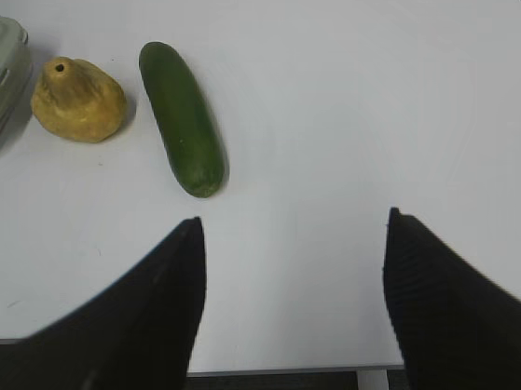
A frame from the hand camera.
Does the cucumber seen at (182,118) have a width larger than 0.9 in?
yes
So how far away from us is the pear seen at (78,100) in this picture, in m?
From where the picture was taken, the pear seen at (78,100) is about 0.356 m away.
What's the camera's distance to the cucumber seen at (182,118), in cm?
In this image, the depth of the cucumber seen at (182,118) is roughly 36.8 cm.
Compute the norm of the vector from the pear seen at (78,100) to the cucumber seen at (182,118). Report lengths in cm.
Measured point to point, the pear seen at (78,100) and the cucumber seen at (182,118) are 7.8 cm apart.
